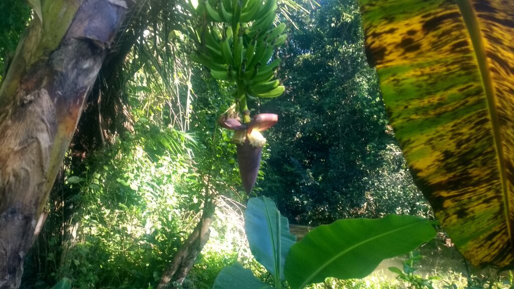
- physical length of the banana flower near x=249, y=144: 0.9 feet
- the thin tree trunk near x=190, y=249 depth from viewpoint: 11.4 feet
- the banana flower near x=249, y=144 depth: 5.7 feet
